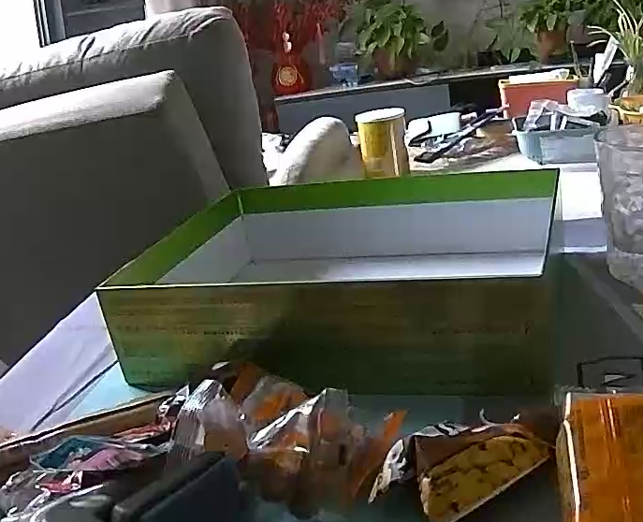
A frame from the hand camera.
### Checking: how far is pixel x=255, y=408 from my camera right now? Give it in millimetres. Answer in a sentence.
The z-distance from the camera to pixel x=255, y=408 is 330 millimetres.

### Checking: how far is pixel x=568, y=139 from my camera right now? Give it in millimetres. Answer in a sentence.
The z-distance from the camera to pixel x=568, y=139 is 1073 millimetres.

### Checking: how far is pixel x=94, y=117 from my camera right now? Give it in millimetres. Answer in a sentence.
The z-distance from the camera to pixel x=94, y=117 is 741 millimetres.

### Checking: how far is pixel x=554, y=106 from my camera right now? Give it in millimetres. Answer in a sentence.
The z-distance from the camera to pixel x=554, y=106 is 1155 millimetres.

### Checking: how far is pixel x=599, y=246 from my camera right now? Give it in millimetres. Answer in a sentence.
The z-distance from the camera to pixel x=599, y=246 is 514 millimetres.

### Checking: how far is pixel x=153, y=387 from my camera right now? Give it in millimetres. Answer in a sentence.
The z-distance from the camera to pixel x=153, y=387 is 433 millimetres.

